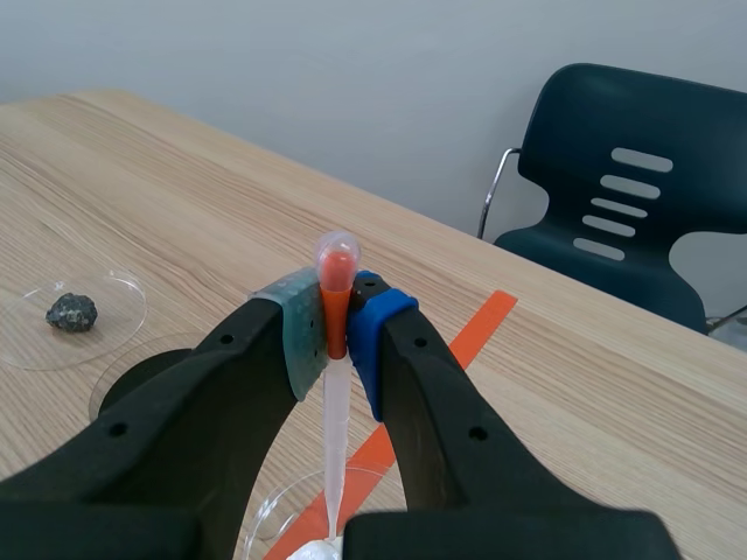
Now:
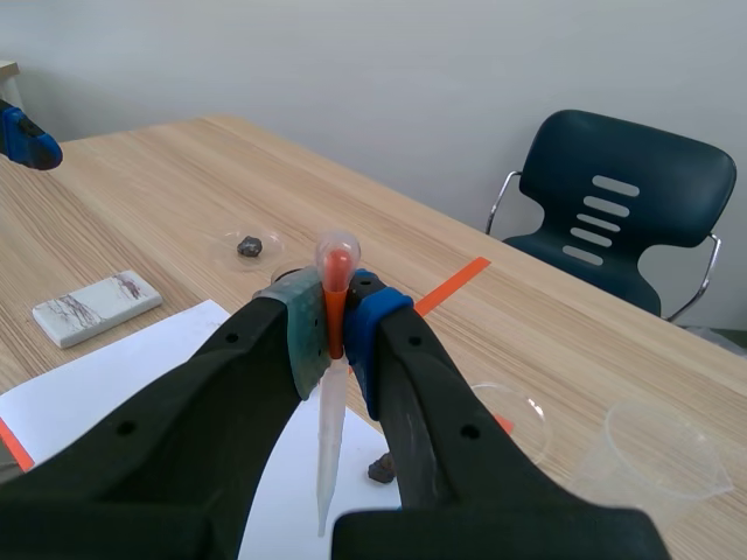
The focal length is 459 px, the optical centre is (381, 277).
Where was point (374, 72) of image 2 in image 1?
[318, 27]
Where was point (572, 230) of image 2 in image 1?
[585, 218]
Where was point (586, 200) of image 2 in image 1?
[604, 180]
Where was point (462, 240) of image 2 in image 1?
[464, 263]
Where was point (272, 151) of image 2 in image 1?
[166, 136]
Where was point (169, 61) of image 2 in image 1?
[36, 21]
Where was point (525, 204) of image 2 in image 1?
[525, 189]
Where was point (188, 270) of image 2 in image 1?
out of view
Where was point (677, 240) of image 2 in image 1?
[722, 225]
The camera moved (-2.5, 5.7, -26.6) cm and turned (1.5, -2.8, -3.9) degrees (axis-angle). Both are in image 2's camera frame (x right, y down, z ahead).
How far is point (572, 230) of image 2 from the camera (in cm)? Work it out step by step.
Same point in image 1: (585, 218)
Lens distortion: small
Corrected for the turn = (585, 218) rotated by (-1.5, 2.8, 3.9) degrees = (615, 244)
Disparity in x = 615 - 572 = 43 px
Pixels from centre = 615 - 381 = 234 px
Depth = (focal length × move right - pixels from centre × move ahead) / disparity = (459 × (-2.5) - 234 × (-26.6)) / 43 = (-1147.5 - (-6224.4)) / 43 = 5076.9 / 43 = 118.1 cm
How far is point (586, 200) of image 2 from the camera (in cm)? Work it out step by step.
Same point in image 1: (604, 180)
Lens distortion: small
Corrected for the turn = (604, 180) rotated by (-1.5, 2.8, 3.9) degrees = (637, 207)
Disparity in x = 637 - 586 = 51 px
Pixels from centre = 637 - 381 = 256 px
Depth = (focal length × move right - pixels from centre × move ahead) / disparity = (459 × (-2.5) - 256 × (-26.6)) / 51 = (-1147.5 - (-6809.6)) / 51 = 5662.1 / 51 = 111.0 cm
